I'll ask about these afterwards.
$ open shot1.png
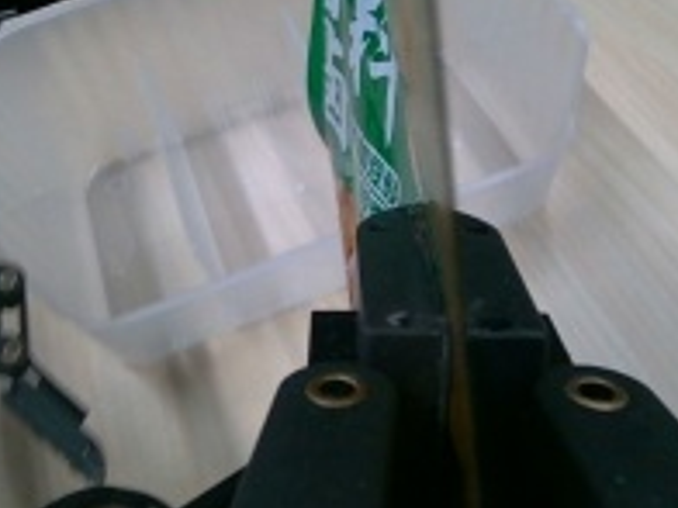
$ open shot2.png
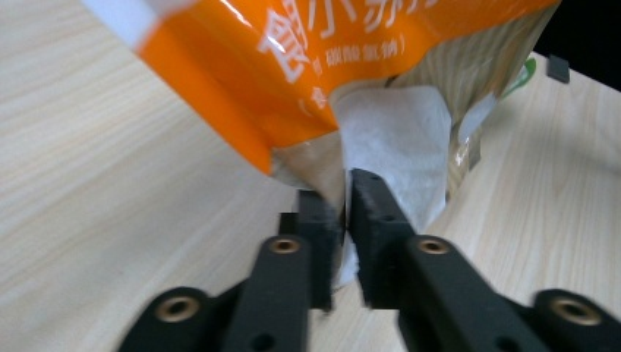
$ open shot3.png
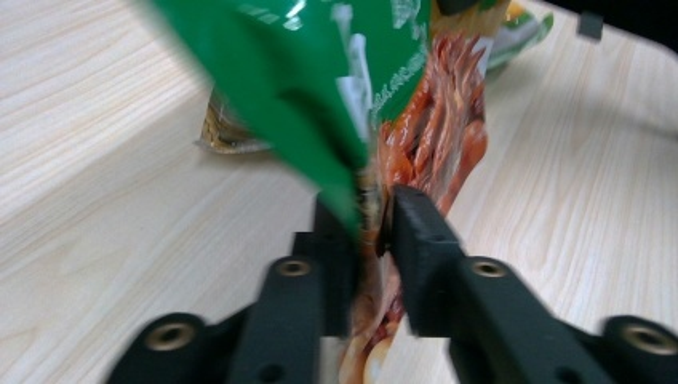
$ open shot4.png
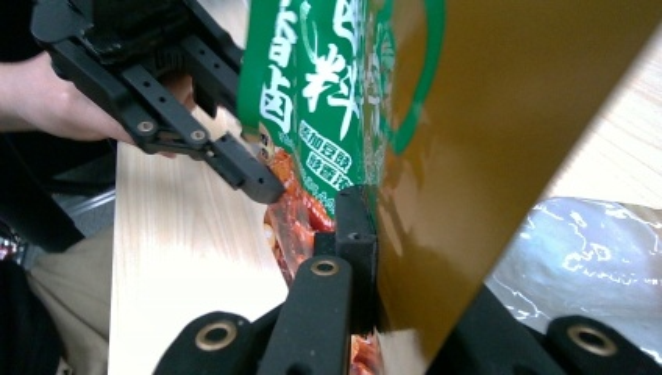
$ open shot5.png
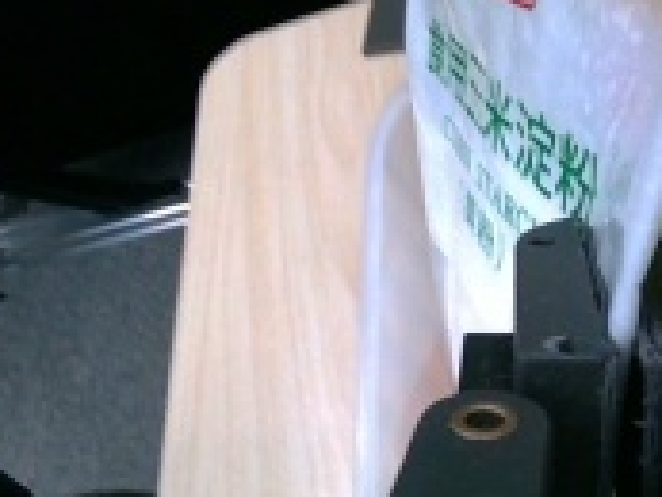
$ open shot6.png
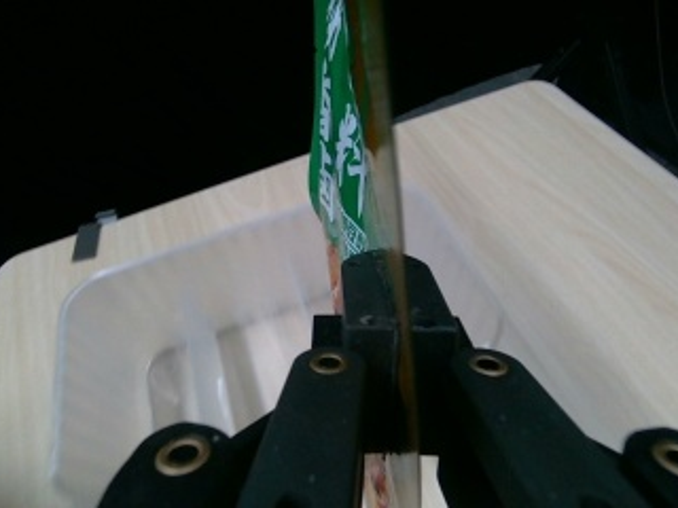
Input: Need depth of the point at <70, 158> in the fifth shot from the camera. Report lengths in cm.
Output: roughly 115 cm
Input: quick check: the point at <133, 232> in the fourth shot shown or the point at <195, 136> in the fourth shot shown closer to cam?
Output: the point at <195, 136> in the fourth shot shown
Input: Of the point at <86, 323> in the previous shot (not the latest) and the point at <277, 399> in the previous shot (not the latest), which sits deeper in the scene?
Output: the point at <86, 323> in the previous shot (not the latest)
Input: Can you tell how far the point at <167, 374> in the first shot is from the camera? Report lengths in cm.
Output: roughly 33 cm
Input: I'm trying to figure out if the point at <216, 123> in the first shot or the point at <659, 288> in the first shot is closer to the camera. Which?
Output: the point at <659, 288> in the first shot
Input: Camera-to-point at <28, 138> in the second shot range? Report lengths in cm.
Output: roughly 17 cm
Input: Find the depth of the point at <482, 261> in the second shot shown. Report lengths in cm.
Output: roughly 17 cm
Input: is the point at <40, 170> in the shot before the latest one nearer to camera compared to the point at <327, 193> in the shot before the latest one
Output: no
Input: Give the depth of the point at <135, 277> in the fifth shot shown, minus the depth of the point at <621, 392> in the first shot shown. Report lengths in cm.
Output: 119 cm
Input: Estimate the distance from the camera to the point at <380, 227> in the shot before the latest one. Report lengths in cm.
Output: roughly 16 cm
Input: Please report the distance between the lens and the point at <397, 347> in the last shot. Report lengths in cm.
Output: roughly 8 cm
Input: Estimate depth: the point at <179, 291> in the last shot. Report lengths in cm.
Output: roughly 32 cm
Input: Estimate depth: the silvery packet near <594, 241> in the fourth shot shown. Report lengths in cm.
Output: roughly 15 cm
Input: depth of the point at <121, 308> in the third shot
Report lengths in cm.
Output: roughly 14 cm
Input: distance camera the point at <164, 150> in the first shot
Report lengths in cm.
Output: roughly 40 cm
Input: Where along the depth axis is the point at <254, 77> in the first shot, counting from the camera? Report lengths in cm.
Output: roughly 39 cm
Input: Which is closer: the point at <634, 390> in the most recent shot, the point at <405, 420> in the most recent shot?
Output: the point at <405, 420> in the most recent shot
